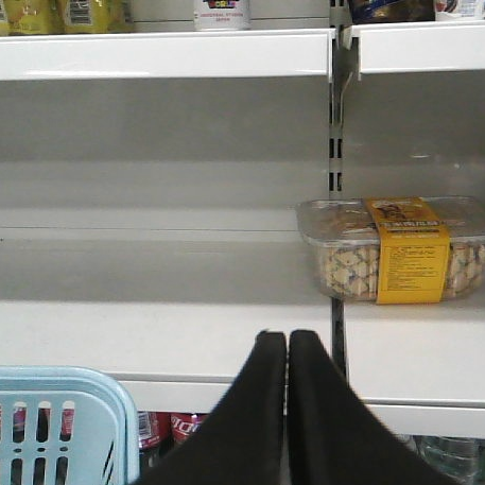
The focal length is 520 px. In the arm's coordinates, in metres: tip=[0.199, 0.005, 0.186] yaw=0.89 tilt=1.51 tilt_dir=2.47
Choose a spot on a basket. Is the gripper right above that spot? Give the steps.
Basket: pixel (45, 435)
Spot straight below the gripper: below the picture
Error right in the picture ≈ -0.180 m
Error up in the picture ≈ 0.197 m
Picture right, in the arm's axes = (cos(yaw), sin(yaw)) = (cos(0.89), sin(0.89)) = (0.629, 0.777)
Picture up, in the arm's axes = (-sin(yaw), cos(yaw)) = (-0.777, 0.629)
Move = error right × picture right + error up × picture up = -0.180 × (0.629, 0.777) + 0.197 × (-0.777, 0.629) = (-0.266, -0.016) m
Goal = tip + move = (0.199, 0.005) + (-0.266, -0.016) = (-0.067, -0.011) m
Length of the move = √((-0.266)² + (-0.016)²) = 0.266 m
Lined up (within 0.02 m)? 0.266 ≥ 0.02, so no
